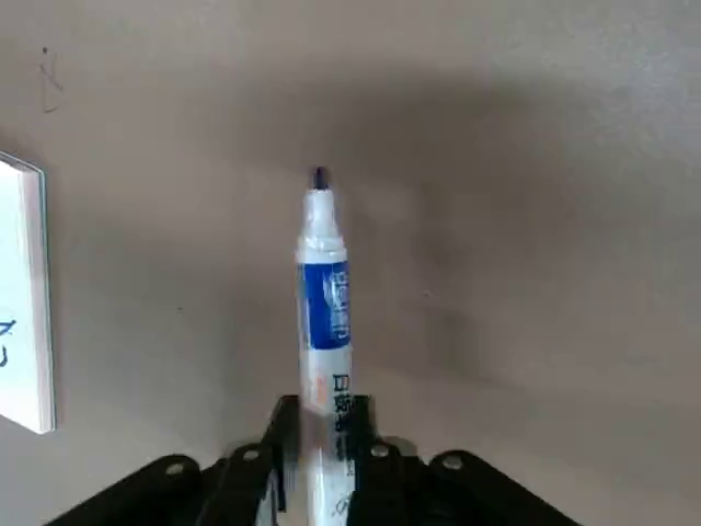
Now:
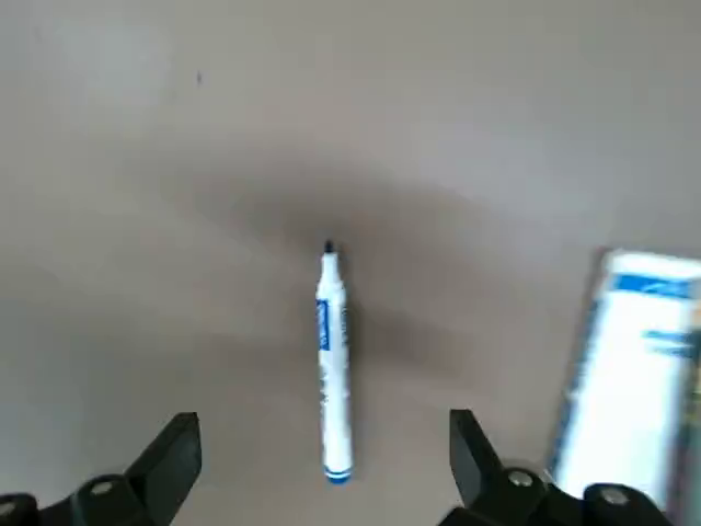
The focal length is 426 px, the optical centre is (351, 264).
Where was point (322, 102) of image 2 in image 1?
out of view
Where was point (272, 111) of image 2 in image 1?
out of view
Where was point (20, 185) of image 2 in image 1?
[101, 90]
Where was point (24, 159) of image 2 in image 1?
[98, 51]
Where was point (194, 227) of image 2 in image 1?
[332, 100]
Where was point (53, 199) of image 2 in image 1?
[141, 101]
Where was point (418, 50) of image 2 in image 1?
out of view
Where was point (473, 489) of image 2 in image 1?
on the gripper
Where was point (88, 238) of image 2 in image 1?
[192, 145]
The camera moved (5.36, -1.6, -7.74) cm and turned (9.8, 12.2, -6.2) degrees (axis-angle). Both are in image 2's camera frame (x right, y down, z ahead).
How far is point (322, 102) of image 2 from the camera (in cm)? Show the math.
In image 1: out of view, so can't triangulate
Depth: about 22.2 cm
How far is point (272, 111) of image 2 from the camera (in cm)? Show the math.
In image 1: out of view, so can't triangulate
Depth: about 22.8 cm
